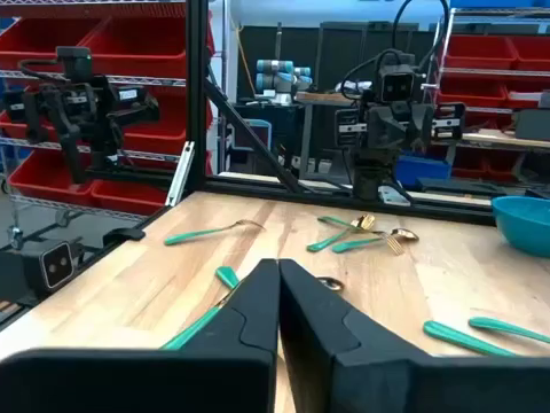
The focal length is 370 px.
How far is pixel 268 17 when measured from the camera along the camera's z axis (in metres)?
3.787

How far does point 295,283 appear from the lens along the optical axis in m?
0.088

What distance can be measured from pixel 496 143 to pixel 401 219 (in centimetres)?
245.3

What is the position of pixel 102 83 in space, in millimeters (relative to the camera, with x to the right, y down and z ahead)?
(-358, -256, 741)

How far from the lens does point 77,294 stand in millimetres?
395

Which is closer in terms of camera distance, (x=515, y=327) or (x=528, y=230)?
(x=515, y=327)

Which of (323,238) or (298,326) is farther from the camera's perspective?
(323,238)

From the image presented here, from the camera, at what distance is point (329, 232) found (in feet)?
2.090

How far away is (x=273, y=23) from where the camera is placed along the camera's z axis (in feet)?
12.478

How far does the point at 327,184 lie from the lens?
87.5 centimetres

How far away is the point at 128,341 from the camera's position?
331 mm

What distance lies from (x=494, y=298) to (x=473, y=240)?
19.8 centimetres

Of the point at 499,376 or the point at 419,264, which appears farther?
the point at 419,264

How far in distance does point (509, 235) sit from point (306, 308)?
66.9 cm

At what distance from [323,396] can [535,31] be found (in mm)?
4008

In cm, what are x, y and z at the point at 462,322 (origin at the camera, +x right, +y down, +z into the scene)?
(19.7, 12.3, 40.9)

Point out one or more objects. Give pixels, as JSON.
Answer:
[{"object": "green handle", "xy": [206, 321]}]

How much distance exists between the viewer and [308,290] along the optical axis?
0.083 metres
